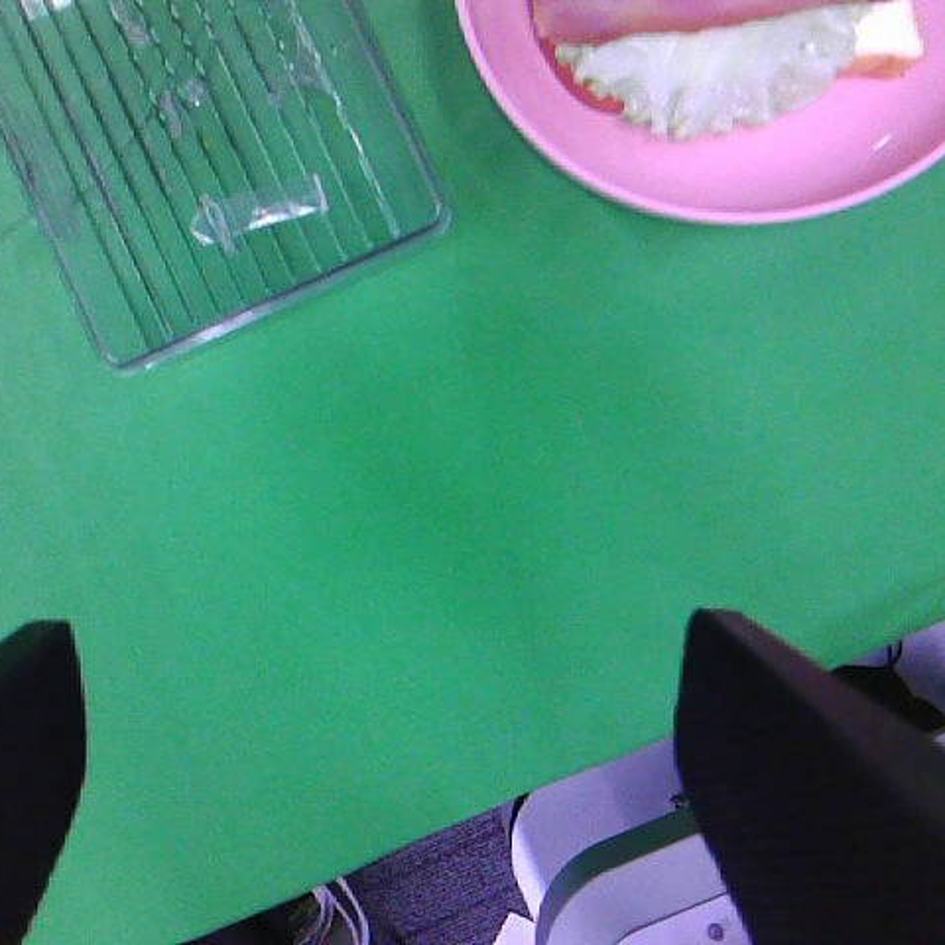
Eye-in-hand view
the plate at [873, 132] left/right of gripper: right
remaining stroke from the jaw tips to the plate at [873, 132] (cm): 28.0
